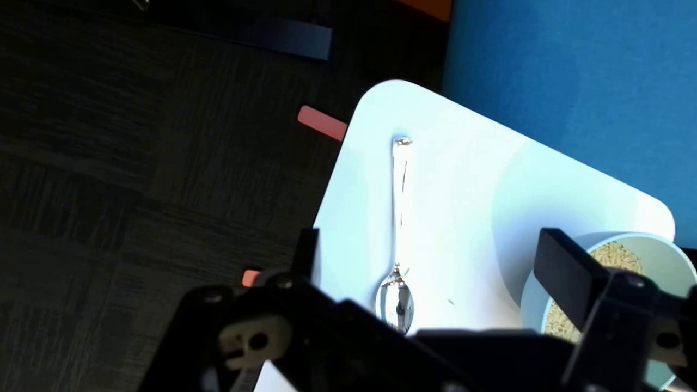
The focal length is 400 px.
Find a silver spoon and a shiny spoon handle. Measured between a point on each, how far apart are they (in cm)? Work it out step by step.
Silver spoon: at (393, 298), depth ≈ 35.8 cm
Shiny spoon handle: at (403, 147), depth ≈ 34.1 cm
Offset across the image ≈ 13.3 cm
Depth offset = 35.8 − 34.1 = 1.7 cm
Straight-line distance = √(offset across the image² + depth offset²) = √(13.3² + 1.7²) = 13.4 cm
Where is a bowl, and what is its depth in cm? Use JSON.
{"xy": [668, 268], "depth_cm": 34.2}
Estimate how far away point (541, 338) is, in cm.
9.5
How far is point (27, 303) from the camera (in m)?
0.863
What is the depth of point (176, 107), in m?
0.862
